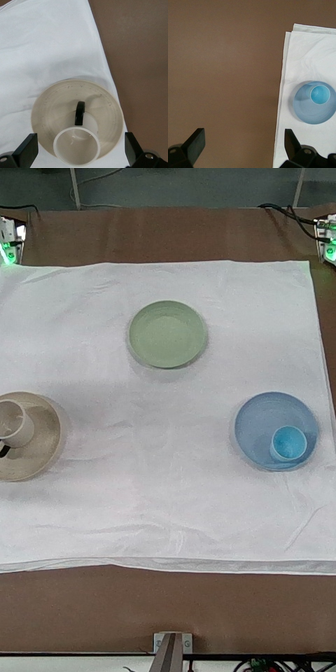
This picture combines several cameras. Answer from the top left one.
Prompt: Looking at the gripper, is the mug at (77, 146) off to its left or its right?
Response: left

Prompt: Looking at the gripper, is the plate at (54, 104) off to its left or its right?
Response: left

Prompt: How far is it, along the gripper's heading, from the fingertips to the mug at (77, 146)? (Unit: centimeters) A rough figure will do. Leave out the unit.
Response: 19

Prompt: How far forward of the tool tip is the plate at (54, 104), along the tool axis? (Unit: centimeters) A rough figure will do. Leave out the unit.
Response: 21

